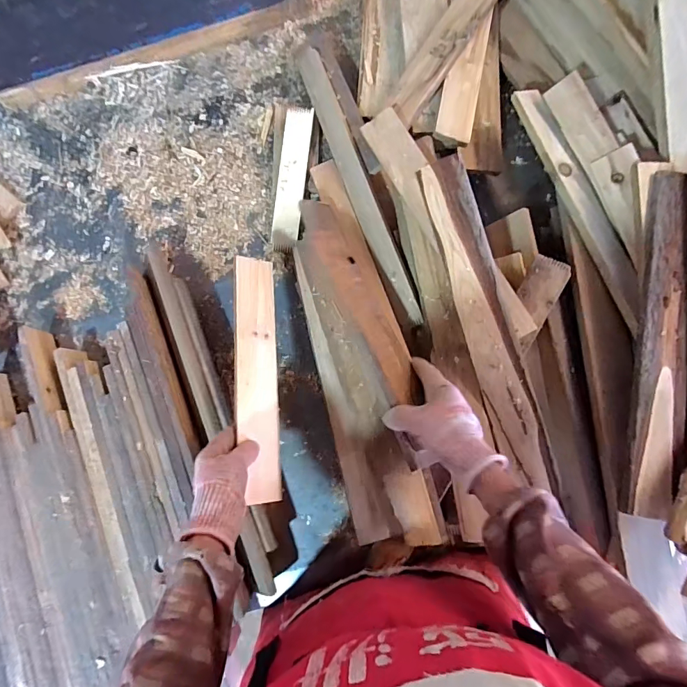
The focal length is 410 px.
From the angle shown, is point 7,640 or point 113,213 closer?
point 7,640

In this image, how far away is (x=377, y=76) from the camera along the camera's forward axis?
0.68 meters

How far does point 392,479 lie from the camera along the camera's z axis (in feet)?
1.84

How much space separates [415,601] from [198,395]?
40.2 cm

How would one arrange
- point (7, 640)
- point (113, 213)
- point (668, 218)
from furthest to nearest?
1. point (113, 213)
2. point (7, 640)
3. point (668, 218)

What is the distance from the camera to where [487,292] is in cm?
52.5

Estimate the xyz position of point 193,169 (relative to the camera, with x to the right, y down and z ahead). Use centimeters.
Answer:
(-26.4, -30.5, 71.1)

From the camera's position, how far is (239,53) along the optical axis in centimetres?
73.5

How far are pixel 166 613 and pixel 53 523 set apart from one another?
0.34m

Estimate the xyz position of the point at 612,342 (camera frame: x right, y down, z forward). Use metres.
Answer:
(0.337, -0.002, 0.509)

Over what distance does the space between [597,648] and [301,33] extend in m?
0.94

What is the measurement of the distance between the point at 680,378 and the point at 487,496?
27.5 centimetres

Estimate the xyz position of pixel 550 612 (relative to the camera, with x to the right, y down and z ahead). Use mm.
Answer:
(173, 225, 338)

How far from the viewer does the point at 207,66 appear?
0.73 m

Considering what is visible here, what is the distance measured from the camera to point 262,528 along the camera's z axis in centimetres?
58.8

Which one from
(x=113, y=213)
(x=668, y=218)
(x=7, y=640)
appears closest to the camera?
(x=668, y=218)

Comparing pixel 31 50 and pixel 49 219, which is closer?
pixel 31 50

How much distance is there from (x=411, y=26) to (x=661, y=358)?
613 mm

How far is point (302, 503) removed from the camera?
63.7cm

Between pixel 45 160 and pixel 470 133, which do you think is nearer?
pixel 470 133

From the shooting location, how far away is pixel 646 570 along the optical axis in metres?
0.45

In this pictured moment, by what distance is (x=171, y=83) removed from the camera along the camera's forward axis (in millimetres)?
732

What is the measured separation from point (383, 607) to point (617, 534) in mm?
283
